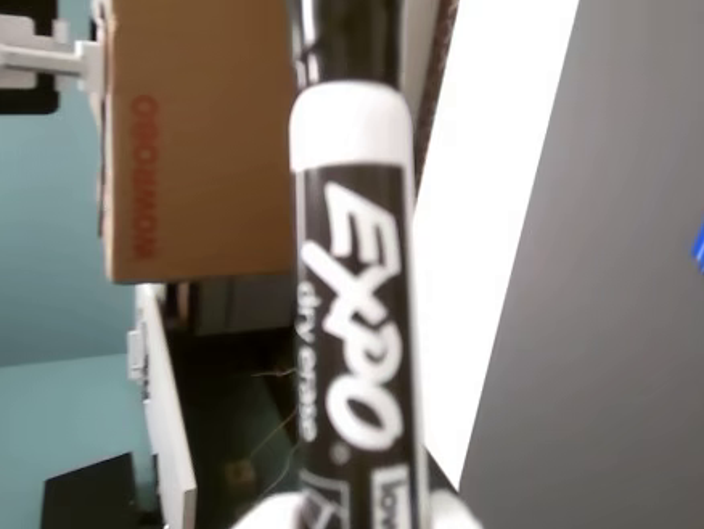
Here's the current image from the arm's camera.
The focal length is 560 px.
Input: So how far is the marker at <356, 304> from the spot at <547, 433>? Answer in a sentence.
Output: A straight line from the marker at <356, 304> to the spot at <547, 433> would be 0.274 m long.
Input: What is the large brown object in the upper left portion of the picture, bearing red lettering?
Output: It is a cardboard box.
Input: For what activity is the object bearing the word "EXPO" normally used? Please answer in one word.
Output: Writing
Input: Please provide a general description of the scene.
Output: A black and white EXPO dry erase marker is in the foreground, close to the camera. Behind it are a brown cardboard box with red lettering and a teal wall, while white and grey surfaces occupy the right side. The room appears turned on its side because of the camera's orientation.
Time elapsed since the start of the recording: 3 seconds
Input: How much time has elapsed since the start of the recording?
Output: 3 seconds have elapsed.
Input: Judge whether the spot at <693, 253> lies more than 0.3 m away from the camera. Answer yes or no.
Output: No.
Input: How far is the marker at <356, 304> from where the picture was taken? Answer in a sentence.
Output: Seen from the camera, the marker at <356, 304> lies at a depth of 0.076 m.
